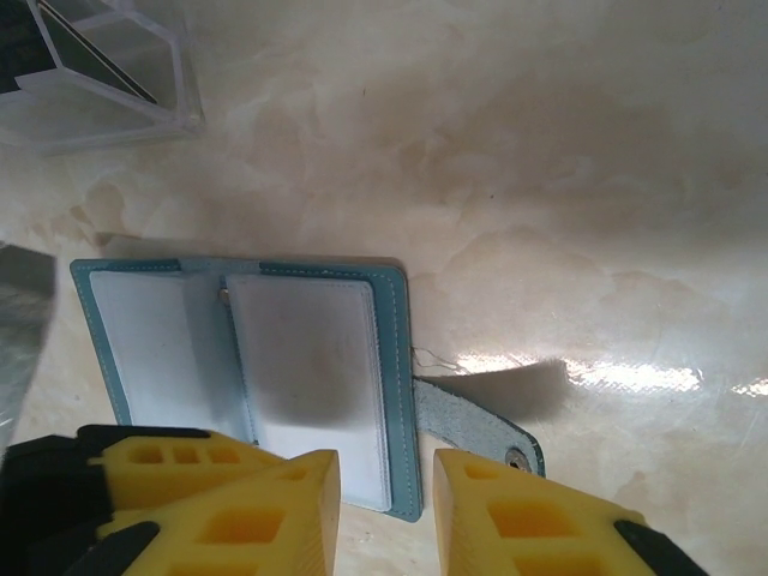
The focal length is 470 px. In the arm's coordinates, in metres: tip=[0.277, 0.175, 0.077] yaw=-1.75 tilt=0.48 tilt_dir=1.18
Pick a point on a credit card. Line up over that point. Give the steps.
Credit card: pixel (90, 54)
Going straight down, the gripper lands at: (482, 337)
Offset right in the picture ≈ -0.115 m
Offset up in the picture ≈ 0.085 m
Picture right, in the arm's axes = (cos(yaw), sin(yaw)) = (cos(-1.75), sin(-1.75)) = (-0.178, -0.984)
Picture up, in the arm's axes = (-sin(yaw), cos(yaw)) = (0.984, -0.178)
Move = offset right · picture right + offset up · picture up = -0.115 · (-0.178, -0.984) + 0.085 · (0.984, -0.178) = (0.104, 0.098) m
New position = tip + move = (0.277, 0.175) + (0.104, 0.098) = (0.381, 0.273) m
Distance to move = √(0.104² + 0.098²) = 0.143 m
Lined up before moving (within 0.02 m)? 0.143 ≥ 0.02, so no
